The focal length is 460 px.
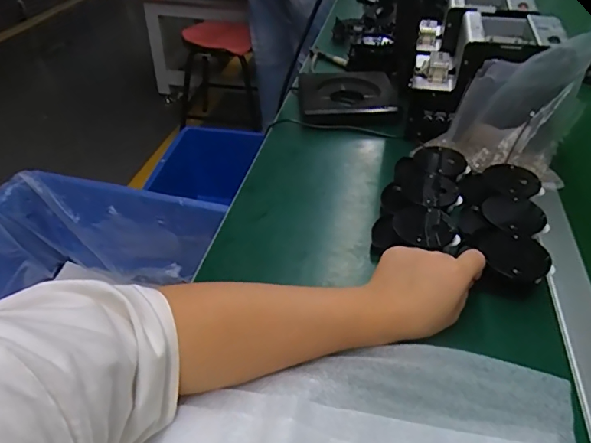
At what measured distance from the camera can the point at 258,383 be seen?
0.361 m

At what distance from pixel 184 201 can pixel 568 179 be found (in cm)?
77.4

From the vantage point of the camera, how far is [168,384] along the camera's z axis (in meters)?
0.320

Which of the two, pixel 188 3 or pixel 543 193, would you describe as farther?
pixel 188 3

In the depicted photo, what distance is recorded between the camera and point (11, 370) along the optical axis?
196 millimetres

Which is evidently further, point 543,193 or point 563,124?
point 563,124

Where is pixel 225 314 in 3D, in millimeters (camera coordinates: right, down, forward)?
(-53, 71, 348)

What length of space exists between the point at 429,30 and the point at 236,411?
25.40 inches

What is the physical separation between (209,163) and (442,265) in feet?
3.628

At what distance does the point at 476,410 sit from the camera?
346mm

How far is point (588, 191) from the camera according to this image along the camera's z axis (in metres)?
0.951

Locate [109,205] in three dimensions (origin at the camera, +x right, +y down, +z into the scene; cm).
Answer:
(-33.2, -2.9, 81.8)

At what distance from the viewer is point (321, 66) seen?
2.947 feet

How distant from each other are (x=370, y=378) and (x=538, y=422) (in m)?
0.128

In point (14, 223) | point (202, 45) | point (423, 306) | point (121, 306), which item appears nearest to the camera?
point (121, 306)

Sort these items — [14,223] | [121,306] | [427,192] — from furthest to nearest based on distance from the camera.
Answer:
1. [14,223]
2. [427,192]
3. [121,306]

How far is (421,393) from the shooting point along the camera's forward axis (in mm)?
350

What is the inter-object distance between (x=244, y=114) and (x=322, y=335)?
5.846 ft

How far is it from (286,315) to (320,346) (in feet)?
0.133

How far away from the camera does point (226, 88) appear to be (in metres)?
2.064

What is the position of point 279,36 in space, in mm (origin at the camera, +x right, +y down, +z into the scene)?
(-58, -674, 1675)

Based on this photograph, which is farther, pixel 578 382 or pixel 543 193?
pixel 543 193

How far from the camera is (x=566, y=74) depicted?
550mm
